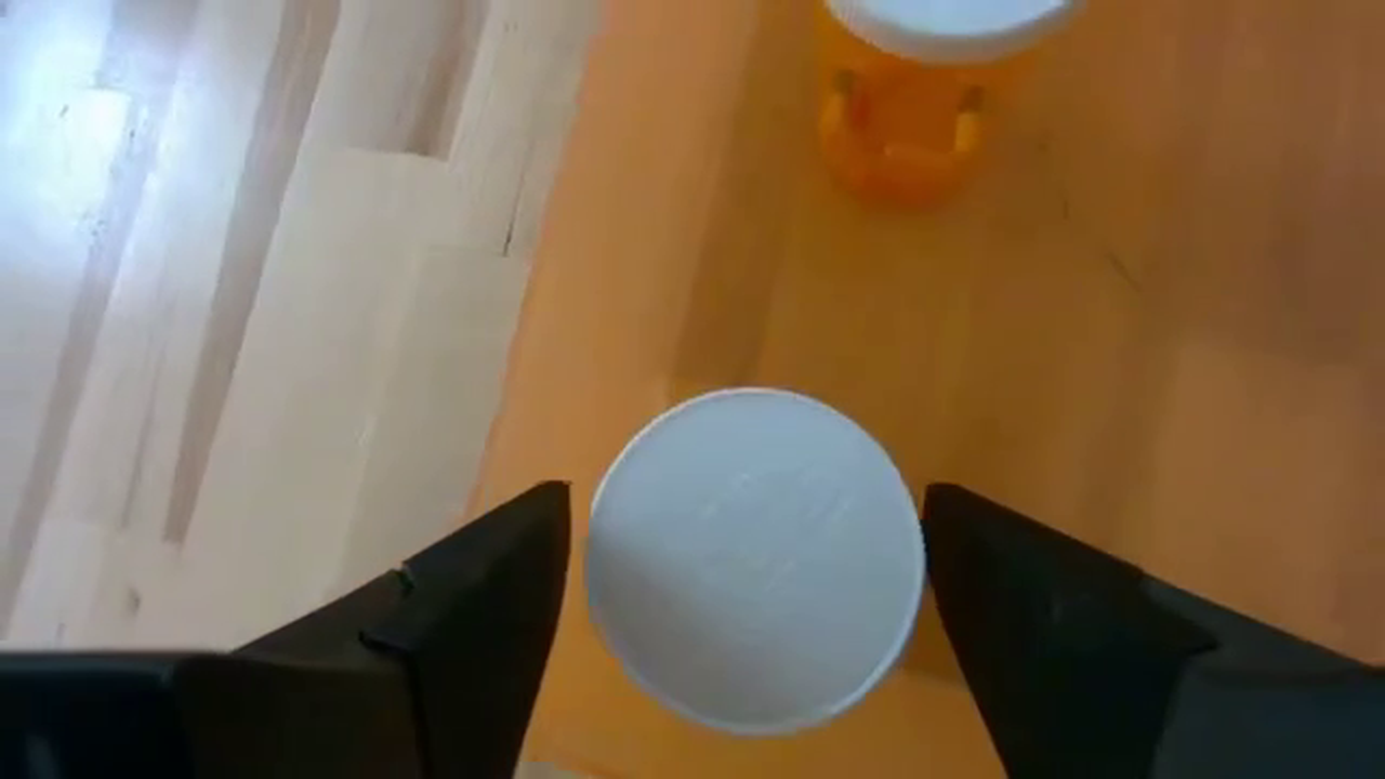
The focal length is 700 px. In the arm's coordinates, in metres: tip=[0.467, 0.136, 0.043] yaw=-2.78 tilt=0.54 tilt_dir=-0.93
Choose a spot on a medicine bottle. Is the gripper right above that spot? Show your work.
Medicine bottle: at (754, 555)
Spot straight below the gripper: (761, 517)
Gap right in the image ≈ -0.001 m
Gap up in the image ≈ -0.005 m
Image right, in the arm's axes = (cos(yaw), sin(yaw)) = (cos(-2.78), sin(-2.78)) = (-0.935, -0.354)
Image up, in the arm's axes = (-sin(yaw), cos(yaw)) = (0.354, -0.935)
Move = gap right × image right + gap up × image up = -0.001 × (-0.935, -0.354) + (-0.005) × (0.354, -0.935) = (-0.001, 0.005) m
Target = tip + move = (0.467, 0.136) + (-0.001, 0.005) = (0.466, 0.141) m
Length of the move = √((-0.001)² + 0.005²) = 0.005 m
Lined up (within 0.02 m)? 0.005 < 0.02, so yes
